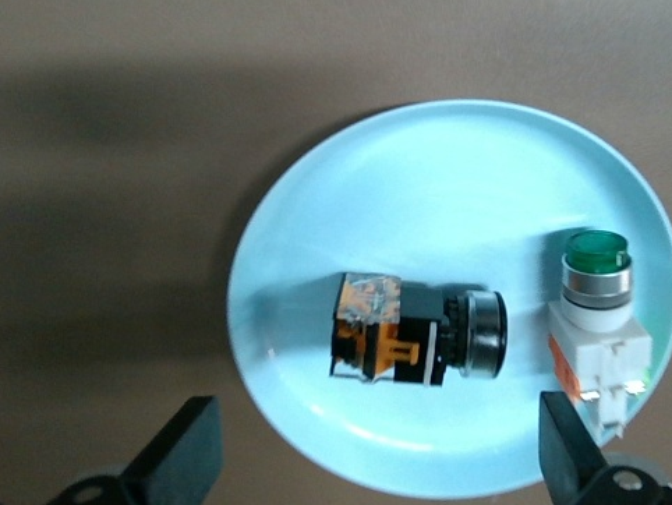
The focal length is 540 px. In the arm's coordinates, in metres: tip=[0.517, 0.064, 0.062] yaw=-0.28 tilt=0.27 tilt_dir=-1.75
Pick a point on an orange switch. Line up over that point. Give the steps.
Orange switch: pixel (417, 336)
Where the gripper would land: (386, 336)
Error right in the picture ≈ 0.012 m
Error up in the picture ≈ -0.002 m
Picture right, in the arm's axes = (cos(yaw), sin(yaw)) = (cos(-0.28), sin(-0.28)) = (0.961, -0.276)
Picture up, in the arm's axes = (-sin(yaw), cos(yaw)) = (0.276, 0.961)
Move = error right × picture right + error up × picture up = 0.012 × (0.961, -0.276) + (-0.002) × (0.276, 0.961) = (0.011, -0.005) m
Goal = tip + move = (0.517, 0.064) + (0.011, -0.005) = (0.528, 0.059) m
Distance to move = √(0.011² + (-0.005)²) = 0.012 m
Lined up before moving (within 0.02 m)? 0.012 < 0.02, so yes
